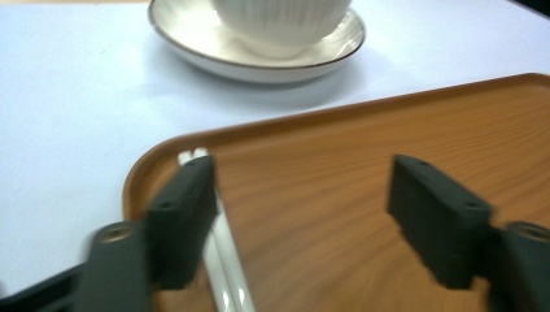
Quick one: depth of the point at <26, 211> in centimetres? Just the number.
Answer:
13.2
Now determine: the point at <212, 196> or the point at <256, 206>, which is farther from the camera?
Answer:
point at <256, 206>
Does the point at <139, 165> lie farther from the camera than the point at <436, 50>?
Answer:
no
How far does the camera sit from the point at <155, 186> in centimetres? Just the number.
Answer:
14.5
